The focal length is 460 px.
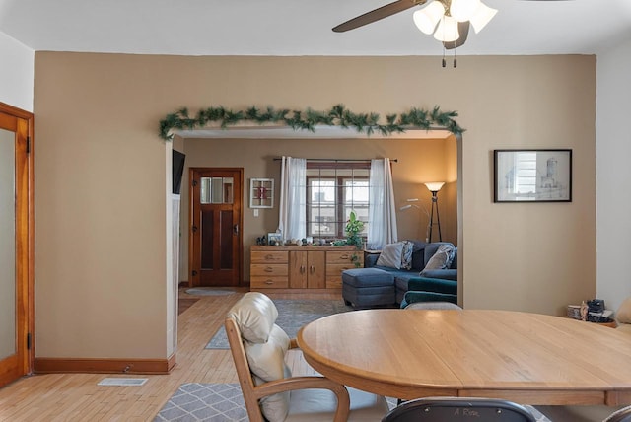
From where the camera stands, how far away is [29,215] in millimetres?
3406

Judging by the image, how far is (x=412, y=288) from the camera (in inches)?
171

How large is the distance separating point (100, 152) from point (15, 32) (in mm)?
941

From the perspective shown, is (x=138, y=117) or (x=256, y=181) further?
(x=256, y=181)

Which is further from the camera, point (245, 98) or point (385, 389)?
point (245, 98)

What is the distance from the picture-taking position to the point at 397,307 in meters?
5.65

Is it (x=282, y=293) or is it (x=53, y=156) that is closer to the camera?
(x=53, y=156)

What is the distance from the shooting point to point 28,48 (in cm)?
338

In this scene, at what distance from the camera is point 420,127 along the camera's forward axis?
347 cm

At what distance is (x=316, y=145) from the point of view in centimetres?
738

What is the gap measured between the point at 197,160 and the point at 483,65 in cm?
508

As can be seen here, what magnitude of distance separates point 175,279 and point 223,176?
3906 mm

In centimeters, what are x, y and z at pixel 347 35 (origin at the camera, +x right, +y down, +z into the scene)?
(22, -120, 312)

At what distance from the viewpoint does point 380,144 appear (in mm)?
7312

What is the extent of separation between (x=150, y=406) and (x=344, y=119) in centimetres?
235

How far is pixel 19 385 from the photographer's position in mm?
3189

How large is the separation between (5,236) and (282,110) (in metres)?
2.15

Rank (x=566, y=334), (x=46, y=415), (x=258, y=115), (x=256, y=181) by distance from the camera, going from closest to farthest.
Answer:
(x=566, y=334) < (x=46, y=415) < (x=258, y=115) < (x=256, y=181)

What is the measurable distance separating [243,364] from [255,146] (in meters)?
5.95

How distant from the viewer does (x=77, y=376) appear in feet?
11.0

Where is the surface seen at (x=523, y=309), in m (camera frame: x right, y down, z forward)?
(1.56, 0.74, 3.45)

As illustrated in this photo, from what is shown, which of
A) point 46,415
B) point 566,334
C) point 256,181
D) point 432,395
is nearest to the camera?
point 432,395

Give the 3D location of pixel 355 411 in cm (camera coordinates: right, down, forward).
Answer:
(15, 78, 178)
